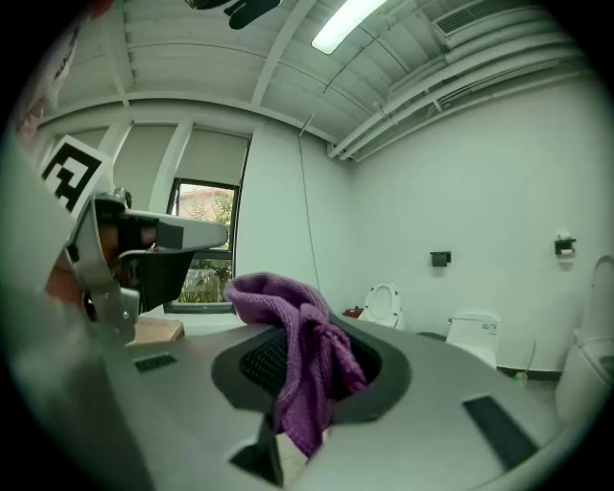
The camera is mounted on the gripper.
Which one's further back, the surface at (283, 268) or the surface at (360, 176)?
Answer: the surface at (360, 176)
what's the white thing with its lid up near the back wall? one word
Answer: toilet
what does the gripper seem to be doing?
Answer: holding a purple cloth
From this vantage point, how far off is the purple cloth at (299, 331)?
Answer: 0.3 feet
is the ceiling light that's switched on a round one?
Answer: no, it's long and straight
